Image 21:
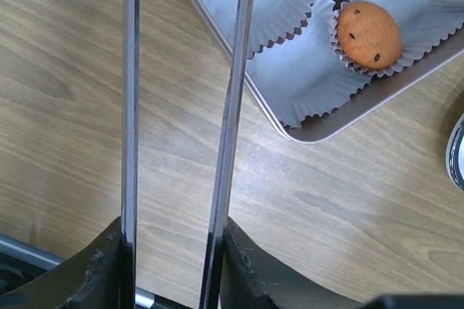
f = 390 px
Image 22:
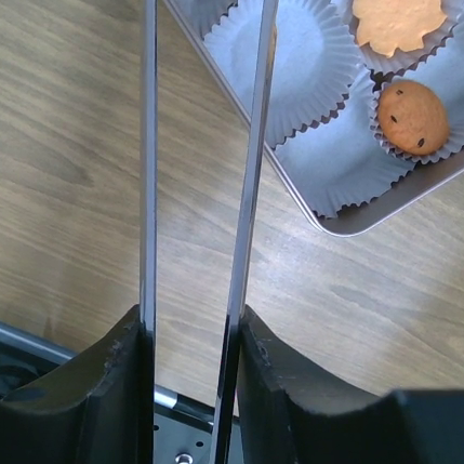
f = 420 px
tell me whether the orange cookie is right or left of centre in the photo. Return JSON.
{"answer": "right"}

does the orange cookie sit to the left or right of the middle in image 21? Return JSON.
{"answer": "right"}

